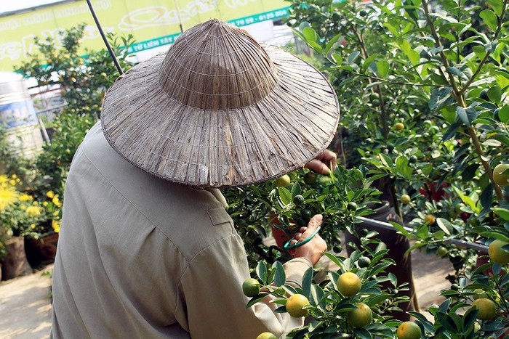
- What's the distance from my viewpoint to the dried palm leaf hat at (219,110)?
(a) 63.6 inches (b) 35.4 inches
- a
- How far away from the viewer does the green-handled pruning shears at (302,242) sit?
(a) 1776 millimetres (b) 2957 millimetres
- a
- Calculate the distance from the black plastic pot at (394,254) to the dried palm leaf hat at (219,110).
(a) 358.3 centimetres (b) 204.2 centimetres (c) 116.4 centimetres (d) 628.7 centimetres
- c
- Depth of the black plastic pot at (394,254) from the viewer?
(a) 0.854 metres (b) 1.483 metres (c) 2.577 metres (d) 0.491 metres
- c
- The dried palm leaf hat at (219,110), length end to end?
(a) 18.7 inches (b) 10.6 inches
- a
